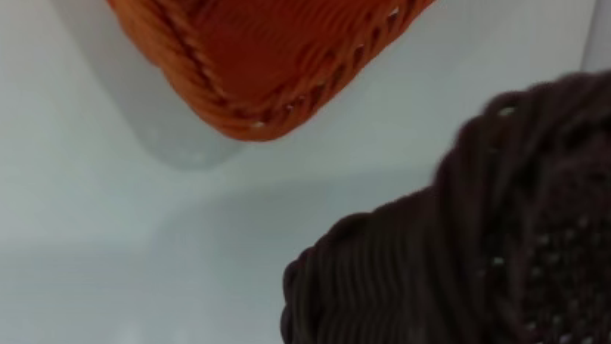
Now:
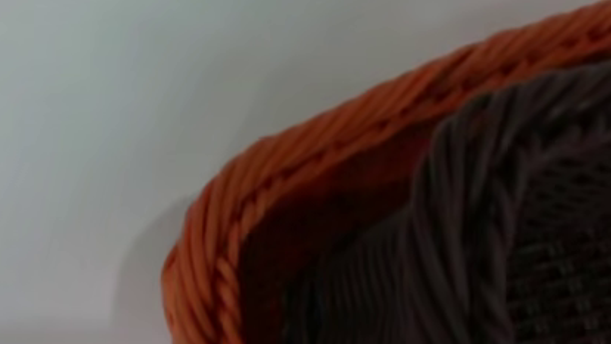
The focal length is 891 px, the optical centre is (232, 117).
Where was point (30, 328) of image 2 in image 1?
out of view
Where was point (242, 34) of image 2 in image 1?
out of view
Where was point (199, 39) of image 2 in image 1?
out of view
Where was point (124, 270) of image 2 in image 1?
out of view
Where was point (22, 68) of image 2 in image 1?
out of view
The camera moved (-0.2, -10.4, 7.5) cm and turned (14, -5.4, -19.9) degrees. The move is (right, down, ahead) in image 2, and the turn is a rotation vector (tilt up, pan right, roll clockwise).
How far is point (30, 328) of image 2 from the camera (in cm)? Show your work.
Same point in image 1: out of view, so can't triangulate
Estimated depth ≈ 27.7 cm
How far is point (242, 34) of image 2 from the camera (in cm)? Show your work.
Same point in image 1: out of view, so can't triangulate
Estimated depth ≈ 30.8 cm
